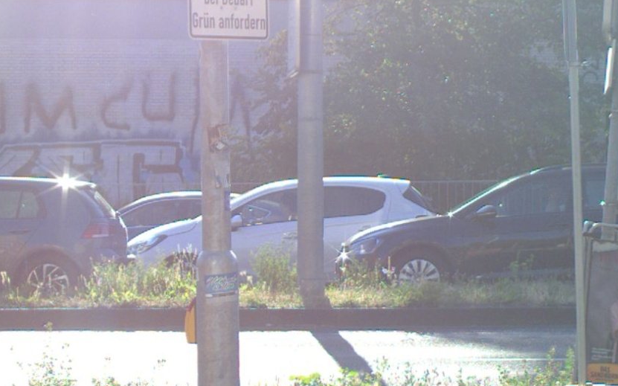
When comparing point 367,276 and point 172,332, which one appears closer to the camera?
point 172,332

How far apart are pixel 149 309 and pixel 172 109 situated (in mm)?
28251

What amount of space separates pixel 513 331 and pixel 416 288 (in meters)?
1.61

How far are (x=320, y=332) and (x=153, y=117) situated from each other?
28792 millimetres

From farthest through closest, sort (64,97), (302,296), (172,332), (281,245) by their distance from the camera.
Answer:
(64,97) > (281,245) > (302,296) > (172,332)

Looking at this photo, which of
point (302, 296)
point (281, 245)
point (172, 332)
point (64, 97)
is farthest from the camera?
point (64, 97)

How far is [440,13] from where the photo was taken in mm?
41287

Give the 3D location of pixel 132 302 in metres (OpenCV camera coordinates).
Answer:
(-1.60, 0.99, 23.13)

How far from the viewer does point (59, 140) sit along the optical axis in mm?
50341

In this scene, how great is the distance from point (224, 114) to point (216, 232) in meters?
21.5

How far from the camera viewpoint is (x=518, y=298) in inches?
908

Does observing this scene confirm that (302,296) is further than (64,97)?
No

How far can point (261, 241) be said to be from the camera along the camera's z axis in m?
29.7

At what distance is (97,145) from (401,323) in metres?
28.3

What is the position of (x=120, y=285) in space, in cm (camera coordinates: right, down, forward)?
(-177, 87, 2386)

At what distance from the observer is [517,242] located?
25905mm

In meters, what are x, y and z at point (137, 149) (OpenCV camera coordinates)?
(-3.41, -0.87, 50.76)

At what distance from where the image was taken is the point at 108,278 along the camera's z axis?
2618cm

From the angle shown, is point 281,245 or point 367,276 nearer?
point 367,276

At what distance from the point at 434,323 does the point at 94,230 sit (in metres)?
4.87

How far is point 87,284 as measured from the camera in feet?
85.4

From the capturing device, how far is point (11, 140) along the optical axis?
5008cm

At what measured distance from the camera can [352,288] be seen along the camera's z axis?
24.2m
